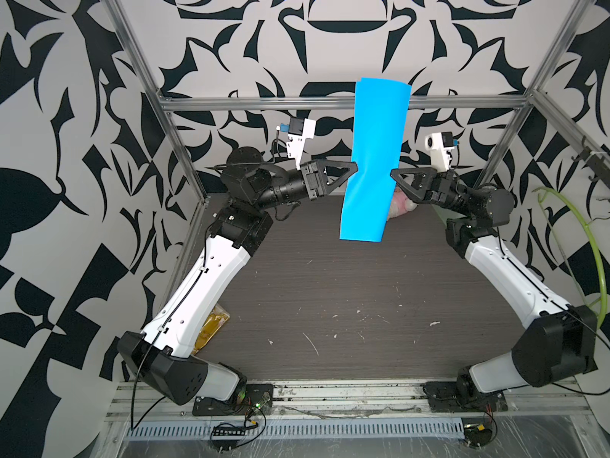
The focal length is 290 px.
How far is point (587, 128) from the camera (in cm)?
74.7
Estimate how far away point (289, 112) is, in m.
0.984
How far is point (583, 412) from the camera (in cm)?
73.9
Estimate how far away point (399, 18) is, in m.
0.768
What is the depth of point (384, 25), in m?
0.782
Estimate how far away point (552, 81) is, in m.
0.870
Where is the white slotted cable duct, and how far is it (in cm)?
(157, 432), 70.8 cm
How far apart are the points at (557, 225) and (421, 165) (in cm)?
49.3
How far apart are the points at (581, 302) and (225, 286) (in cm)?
82.7
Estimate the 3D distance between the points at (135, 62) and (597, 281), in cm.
131.4
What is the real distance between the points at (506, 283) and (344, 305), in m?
0.515
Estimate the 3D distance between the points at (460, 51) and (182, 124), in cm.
92.1
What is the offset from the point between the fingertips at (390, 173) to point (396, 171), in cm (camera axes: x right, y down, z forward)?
1.1, -0.4, -0.2
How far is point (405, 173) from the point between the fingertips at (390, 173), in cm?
3.0
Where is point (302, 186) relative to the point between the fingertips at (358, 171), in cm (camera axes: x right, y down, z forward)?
-10.2, 3.1, -2.9
